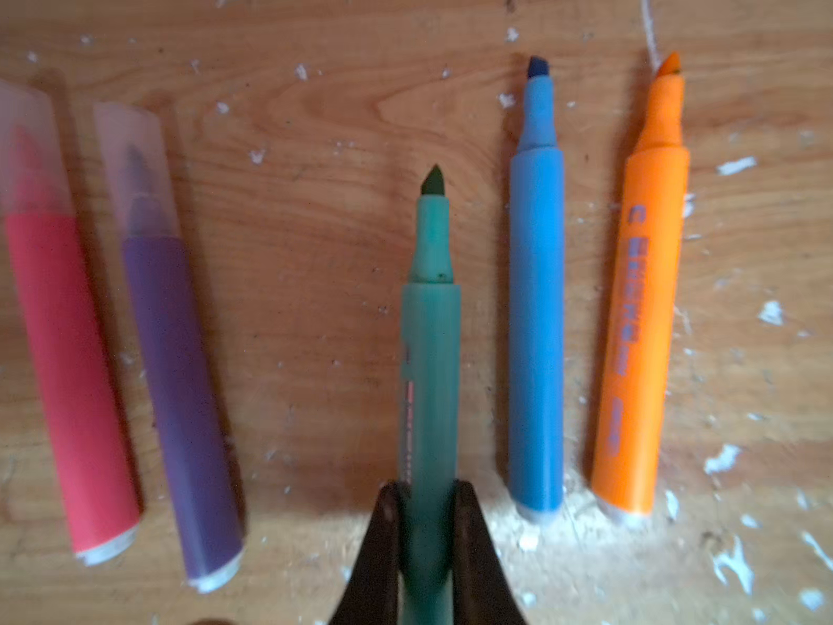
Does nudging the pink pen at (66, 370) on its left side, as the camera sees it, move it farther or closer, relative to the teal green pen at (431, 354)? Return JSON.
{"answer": "closer"}
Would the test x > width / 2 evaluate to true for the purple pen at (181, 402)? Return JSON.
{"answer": "no"}
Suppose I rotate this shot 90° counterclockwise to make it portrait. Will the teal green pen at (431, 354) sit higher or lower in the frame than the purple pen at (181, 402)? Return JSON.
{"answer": "higher"}
